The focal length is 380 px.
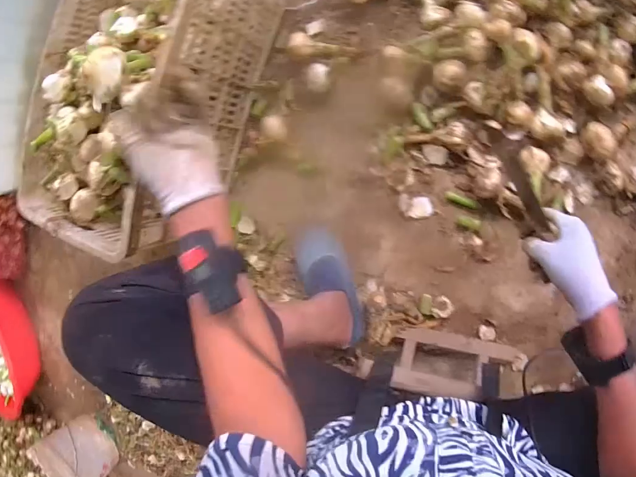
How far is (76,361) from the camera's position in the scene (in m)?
0.339

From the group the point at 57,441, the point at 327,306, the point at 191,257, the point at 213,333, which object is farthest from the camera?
the point at 57,441

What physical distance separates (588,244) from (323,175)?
0.465 metres

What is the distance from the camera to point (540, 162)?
52.3cm

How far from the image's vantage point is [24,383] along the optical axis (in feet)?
3.590

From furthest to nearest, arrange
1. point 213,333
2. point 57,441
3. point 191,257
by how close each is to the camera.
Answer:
point 57,441, point 213,333, point 191,257

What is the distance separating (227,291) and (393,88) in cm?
44.4

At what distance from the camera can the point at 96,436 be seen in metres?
0.964

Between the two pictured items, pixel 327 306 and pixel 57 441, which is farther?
pixel 57 441

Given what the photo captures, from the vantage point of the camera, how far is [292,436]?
0.995 ft

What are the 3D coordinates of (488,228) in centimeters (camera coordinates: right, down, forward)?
(29.8, -2.4, 61.5)

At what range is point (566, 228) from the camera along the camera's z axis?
0.325m

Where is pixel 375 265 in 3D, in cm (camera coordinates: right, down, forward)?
(10.4, 4.8, 67.4)

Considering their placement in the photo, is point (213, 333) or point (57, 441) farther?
point (57, 441)

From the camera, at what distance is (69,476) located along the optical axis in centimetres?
80.3

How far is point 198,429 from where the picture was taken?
0.365m

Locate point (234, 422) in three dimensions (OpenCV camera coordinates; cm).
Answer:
(-7.7, 16.1, 30.0)

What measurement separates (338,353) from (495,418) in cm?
38.9

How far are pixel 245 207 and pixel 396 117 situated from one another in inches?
12.83

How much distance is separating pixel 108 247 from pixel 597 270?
63.1 cm

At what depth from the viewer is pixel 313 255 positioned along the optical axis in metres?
0.663

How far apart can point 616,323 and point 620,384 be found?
0.204 ft
